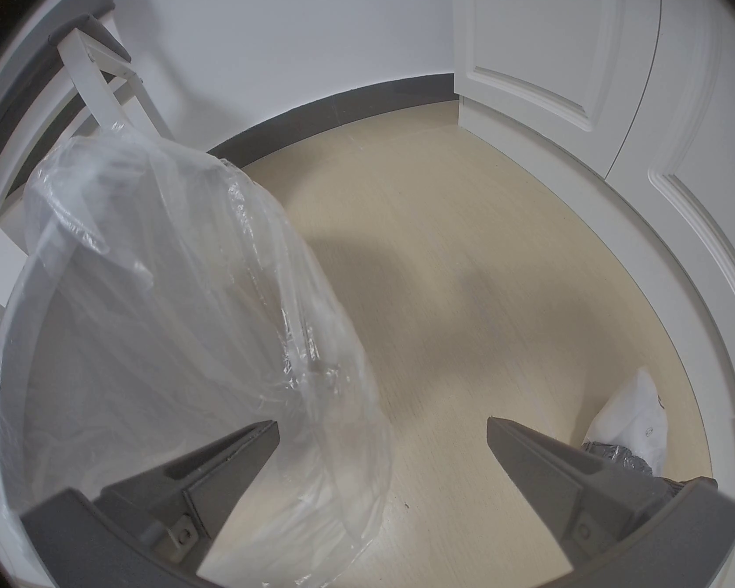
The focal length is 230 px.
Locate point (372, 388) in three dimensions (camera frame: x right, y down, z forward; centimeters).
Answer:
(0.5, 9.7, 22.3)

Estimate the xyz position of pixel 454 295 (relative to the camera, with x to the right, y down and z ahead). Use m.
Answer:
(0.104, 0.001, 0.261)

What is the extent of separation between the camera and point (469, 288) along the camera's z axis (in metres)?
0.26

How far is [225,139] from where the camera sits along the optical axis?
50.6 cm

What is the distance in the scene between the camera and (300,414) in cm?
21.4

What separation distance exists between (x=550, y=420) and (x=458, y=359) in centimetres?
12.0

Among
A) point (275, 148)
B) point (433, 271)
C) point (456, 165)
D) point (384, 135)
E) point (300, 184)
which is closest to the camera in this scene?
point (433, 271)

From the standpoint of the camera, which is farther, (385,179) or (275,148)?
(275,148)

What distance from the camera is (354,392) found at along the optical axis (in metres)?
0.22

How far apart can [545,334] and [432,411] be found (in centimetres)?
15.8

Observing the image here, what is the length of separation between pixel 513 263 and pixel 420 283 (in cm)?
13.2

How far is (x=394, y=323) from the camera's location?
25.9 centimetres

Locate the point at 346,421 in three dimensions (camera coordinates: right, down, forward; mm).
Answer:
(-21, 126, 204)

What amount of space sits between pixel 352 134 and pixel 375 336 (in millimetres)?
572

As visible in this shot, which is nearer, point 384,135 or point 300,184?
point 300,184

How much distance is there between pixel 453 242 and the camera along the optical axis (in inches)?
11.87

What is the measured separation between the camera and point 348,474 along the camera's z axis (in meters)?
0.19

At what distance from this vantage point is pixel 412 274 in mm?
288

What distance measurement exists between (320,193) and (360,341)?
1.007 ft

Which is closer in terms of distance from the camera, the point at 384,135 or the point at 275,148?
the point at 384,135

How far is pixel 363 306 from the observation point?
0.28 m

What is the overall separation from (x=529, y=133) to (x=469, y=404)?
1.505 ft

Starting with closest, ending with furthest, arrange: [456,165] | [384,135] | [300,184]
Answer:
[456,165] < [300,184] < [384,135]
